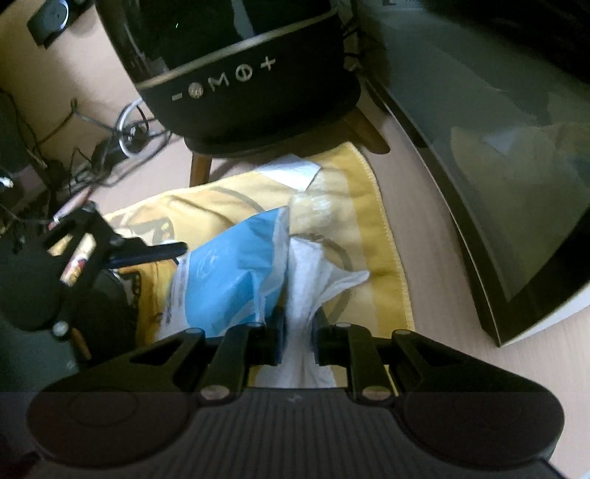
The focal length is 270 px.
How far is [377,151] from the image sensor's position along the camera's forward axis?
0.812 feet

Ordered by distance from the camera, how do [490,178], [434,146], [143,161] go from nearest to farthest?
[490,178]
[434,146]
[143,161]

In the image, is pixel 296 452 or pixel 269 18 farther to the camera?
pixel 269 18

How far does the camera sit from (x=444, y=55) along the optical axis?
125mm

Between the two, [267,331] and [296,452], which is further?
[267,331]

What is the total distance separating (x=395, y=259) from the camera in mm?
187

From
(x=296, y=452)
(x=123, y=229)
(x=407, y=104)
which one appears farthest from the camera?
(x=123, y=229)

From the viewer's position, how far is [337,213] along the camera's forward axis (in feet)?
0.729

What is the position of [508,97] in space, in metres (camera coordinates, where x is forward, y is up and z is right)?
(0.085, 0.069, 0.099)

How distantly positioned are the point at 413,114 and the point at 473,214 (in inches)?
4.30

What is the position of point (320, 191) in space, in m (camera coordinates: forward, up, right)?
(0.240, 0.049, 0.022)

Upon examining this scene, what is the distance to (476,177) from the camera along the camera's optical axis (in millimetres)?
133

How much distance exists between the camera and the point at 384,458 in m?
0.035

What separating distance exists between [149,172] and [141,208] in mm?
84

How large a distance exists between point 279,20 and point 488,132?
0.475 ft

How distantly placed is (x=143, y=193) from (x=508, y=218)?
1.289ft

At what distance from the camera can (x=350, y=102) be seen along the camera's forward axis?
0.707 feet

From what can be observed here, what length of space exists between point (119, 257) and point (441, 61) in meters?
0.233

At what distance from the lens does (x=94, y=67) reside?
0.297 m

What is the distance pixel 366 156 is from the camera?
0.815 ft

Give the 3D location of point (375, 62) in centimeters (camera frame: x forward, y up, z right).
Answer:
(25.2, 20.8, 9.0)

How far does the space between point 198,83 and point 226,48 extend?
32mm

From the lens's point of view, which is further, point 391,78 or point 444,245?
point 391,78
